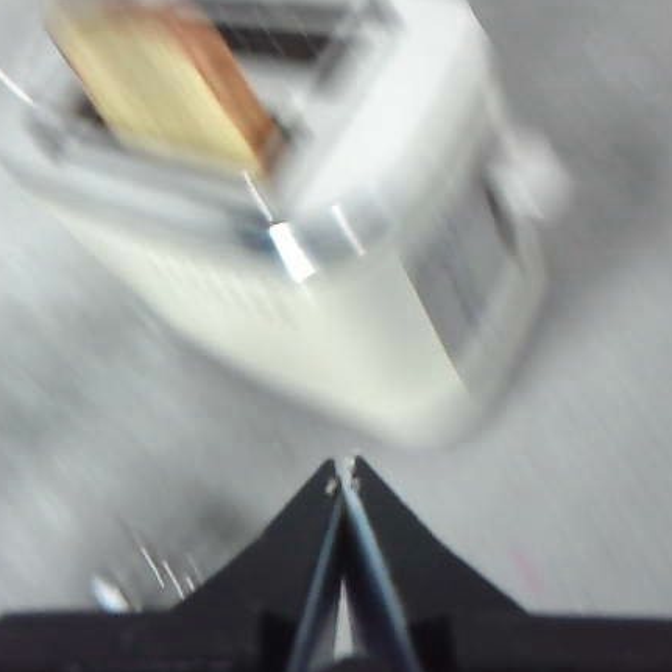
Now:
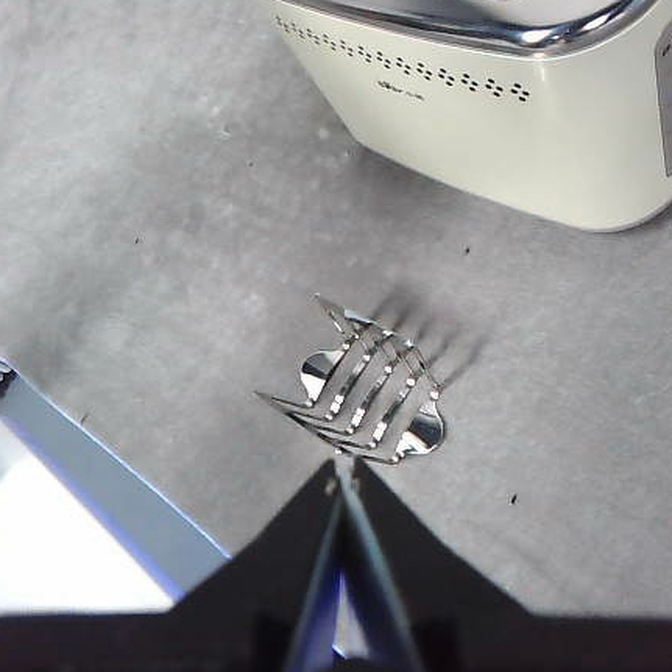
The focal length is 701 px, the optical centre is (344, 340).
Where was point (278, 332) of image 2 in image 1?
[87, 552]
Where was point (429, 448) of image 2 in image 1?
out of view
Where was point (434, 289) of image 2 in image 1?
[254, 498]
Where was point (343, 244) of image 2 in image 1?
[165, 447]
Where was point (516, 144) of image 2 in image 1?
[305, 360]
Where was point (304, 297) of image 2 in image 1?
[120, 508]
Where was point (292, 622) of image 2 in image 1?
on the gripper
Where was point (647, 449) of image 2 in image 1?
out of view
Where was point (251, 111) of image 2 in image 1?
[83, 303]
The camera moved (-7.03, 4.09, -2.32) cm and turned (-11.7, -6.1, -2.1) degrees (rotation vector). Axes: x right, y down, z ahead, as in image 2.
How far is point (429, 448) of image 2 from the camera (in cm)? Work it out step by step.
In image 1: out of view, so can't triangulate
Estimated depth: about 43.4 cm
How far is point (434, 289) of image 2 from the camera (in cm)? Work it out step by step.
In image 1: (254, 498)
Lens distortion: small
Corrected for the turn = (254, 498) rotated by (11.7, 6.1, 2.1) degrees = (328, 350)
Disparity in x = 328 - 434 = -106 px
Pixels from centre = 328 - 344 = -16 px
Depth = (focal length * move right - pixels from centre * move ahead) / disparity = (701 * (-7.03) - (-16) * (-2.32)) / (-106) = (-4928.03 - 37.12) / (-106) = -4965.15 / (-106) = 46.8 cm
